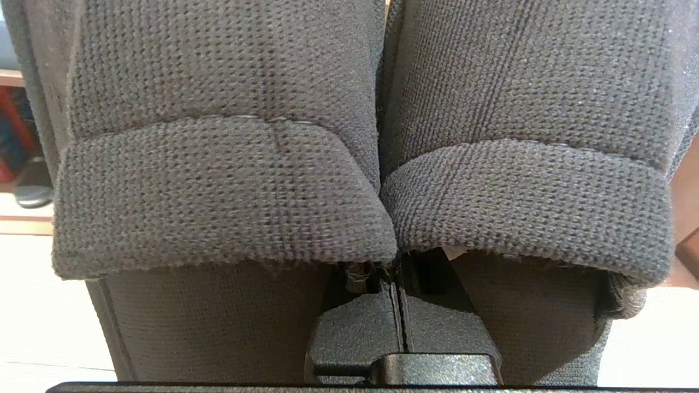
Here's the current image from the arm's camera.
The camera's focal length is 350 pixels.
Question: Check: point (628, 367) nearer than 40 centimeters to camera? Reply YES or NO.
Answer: NO

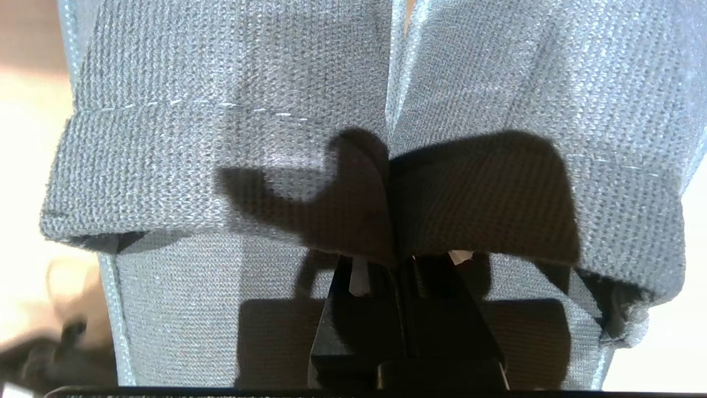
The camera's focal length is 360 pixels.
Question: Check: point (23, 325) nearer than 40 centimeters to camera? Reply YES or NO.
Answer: NO

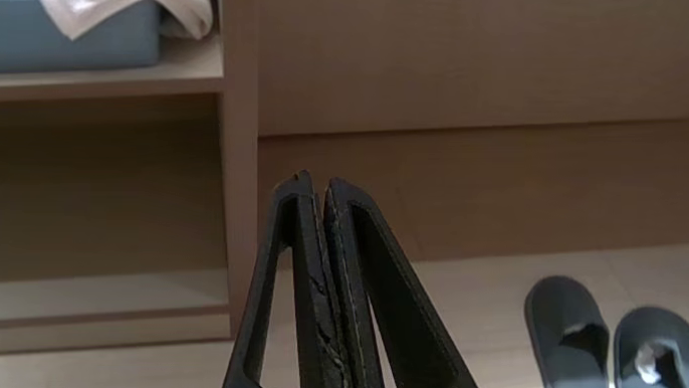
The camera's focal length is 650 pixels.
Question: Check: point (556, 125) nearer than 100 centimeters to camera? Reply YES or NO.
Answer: NO

